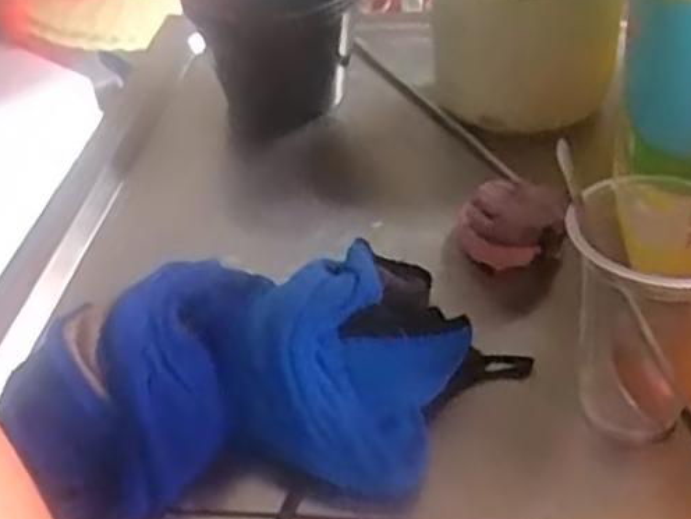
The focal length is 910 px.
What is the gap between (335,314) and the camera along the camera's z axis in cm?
47.7

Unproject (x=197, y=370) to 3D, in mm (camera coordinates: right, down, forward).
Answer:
(-74, 56, 459)

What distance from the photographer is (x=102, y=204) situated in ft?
2.21

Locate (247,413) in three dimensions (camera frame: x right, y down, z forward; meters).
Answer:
(-0.048, 0.076, 0.451)

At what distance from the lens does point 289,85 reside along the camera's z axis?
2.869 ft

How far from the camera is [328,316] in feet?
1.56

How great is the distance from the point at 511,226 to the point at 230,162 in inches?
13.30

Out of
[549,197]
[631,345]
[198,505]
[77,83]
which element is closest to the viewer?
[198,505]

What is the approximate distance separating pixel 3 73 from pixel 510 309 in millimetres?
1321

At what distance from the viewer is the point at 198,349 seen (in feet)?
1.54

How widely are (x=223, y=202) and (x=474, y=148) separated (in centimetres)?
25.2

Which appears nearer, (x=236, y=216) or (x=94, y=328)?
(x=94, y=328)

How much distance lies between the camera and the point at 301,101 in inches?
34.24

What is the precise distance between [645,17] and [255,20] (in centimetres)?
46.7

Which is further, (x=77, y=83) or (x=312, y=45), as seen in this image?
(x=77, y=83)

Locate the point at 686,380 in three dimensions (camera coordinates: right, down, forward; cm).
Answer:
(18.2, 6.4, 48.1)

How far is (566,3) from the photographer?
0.63m

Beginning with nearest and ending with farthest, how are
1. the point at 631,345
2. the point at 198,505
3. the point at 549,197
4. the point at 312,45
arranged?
the point at 198,505
the point at 631,345
the point at 549,197
the point at 312,45

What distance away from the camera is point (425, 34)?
2.672 ft

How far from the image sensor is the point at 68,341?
0.47 metres

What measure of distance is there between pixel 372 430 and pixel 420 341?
0.06 m

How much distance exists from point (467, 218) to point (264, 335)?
7.35 inches

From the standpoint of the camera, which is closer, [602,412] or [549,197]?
[602,412]
